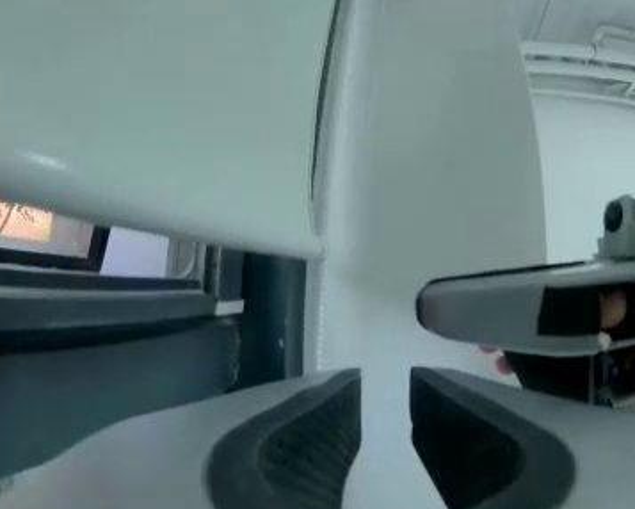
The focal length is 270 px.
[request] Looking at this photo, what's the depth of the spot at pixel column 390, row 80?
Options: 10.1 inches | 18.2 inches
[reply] 10.1 inches
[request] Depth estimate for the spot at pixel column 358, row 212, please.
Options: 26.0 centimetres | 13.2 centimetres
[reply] 26.0 centimetres
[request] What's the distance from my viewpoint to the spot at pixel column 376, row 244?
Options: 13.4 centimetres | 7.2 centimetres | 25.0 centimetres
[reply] 25.0 centimetres
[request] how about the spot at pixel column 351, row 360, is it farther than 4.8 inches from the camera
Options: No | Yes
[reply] Yes
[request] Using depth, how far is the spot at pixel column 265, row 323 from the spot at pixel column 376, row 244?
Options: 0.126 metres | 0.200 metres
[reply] 0.126 metres
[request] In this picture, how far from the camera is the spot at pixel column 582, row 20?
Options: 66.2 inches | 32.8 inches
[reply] 32.8 inches
